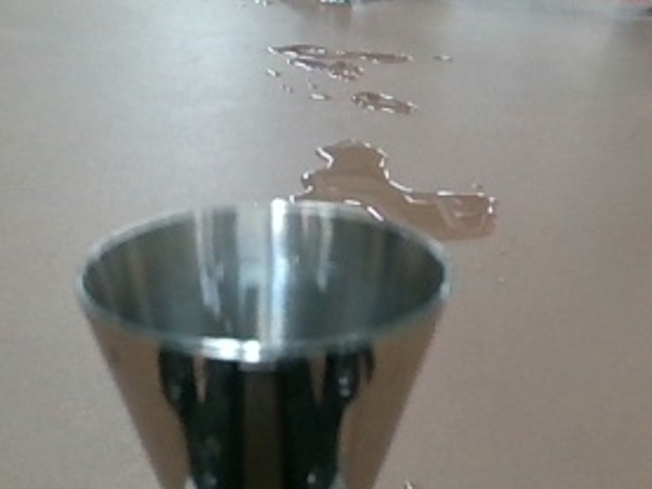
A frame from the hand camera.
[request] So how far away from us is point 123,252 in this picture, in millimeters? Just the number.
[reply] 122
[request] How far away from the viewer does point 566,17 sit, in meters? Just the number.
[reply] 1.042
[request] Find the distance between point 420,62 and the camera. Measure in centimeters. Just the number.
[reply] 78.0
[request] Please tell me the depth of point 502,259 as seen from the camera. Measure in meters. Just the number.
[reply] 0.416
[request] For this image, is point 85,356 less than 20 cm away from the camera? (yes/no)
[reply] no
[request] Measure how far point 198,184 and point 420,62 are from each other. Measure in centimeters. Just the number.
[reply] 35.2
